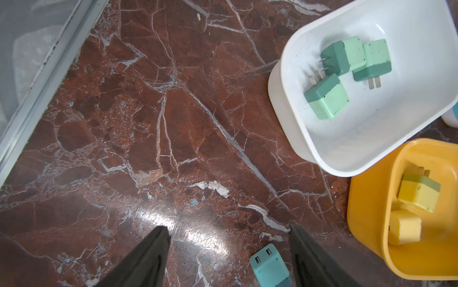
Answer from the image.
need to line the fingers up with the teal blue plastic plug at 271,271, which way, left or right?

right

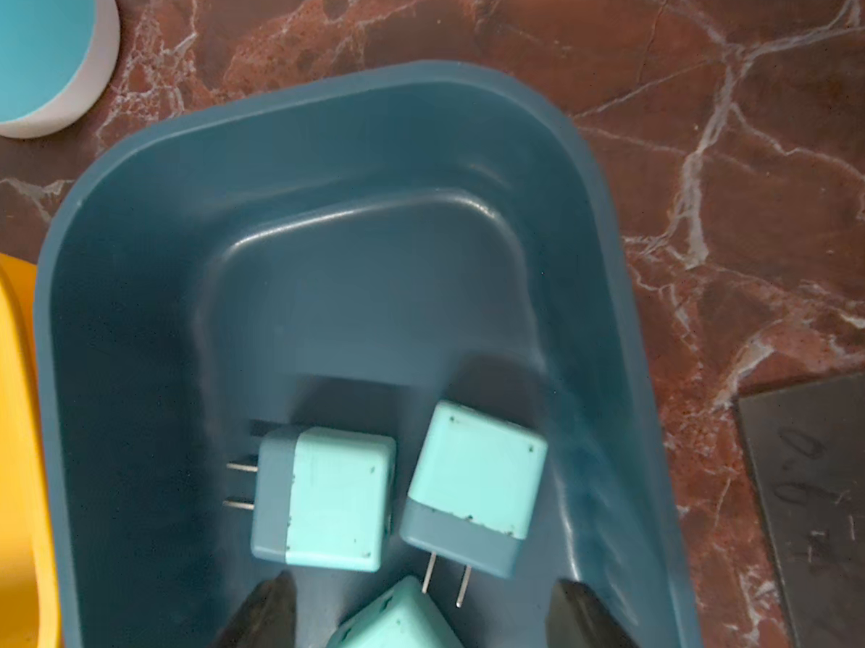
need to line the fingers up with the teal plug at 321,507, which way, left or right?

left

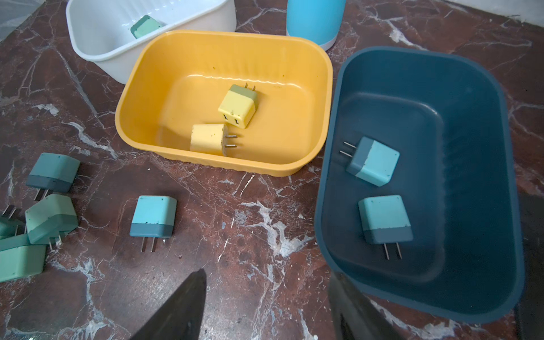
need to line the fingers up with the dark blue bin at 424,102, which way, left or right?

right

